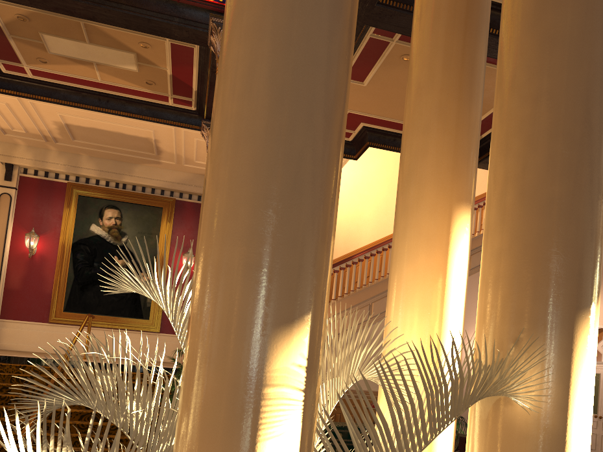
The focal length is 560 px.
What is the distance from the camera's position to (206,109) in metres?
10.1

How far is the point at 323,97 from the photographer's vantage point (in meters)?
1.46

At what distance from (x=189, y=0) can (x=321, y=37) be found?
22.1 feet

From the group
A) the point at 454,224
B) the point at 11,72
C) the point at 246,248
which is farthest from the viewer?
the point at 11,72

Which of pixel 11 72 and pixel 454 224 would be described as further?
pixel 11 72

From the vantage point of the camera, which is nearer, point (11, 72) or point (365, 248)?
point (11, 72)

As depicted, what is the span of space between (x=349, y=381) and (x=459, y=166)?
111cm

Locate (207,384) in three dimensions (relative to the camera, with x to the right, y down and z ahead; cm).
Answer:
(-21, 36, 129)

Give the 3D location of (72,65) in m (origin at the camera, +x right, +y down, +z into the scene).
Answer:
(-3.61, -2.46, 9.86)

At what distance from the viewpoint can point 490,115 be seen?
964 centimetres

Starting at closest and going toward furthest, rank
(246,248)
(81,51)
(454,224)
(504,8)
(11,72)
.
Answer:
(246,248) < (504,8) < (454,224) < (81,51) < (11,72)

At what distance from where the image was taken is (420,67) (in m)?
2.59

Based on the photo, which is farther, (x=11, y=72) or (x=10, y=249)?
(x=10, y=249)

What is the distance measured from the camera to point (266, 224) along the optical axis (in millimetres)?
1348

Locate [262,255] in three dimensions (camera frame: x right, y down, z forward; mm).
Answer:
(-88, 69, 1330)

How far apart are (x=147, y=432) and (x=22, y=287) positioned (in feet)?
45.2

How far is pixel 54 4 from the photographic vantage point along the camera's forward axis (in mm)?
7673

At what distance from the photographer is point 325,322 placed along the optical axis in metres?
1.44

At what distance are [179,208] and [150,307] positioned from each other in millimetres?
2649

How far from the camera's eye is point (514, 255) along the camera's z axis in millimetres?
1549

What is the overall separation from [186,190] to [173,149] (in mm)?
1687

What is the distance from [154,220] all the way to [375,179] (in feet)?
20.4

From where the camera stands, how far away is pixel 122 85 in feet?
33.8
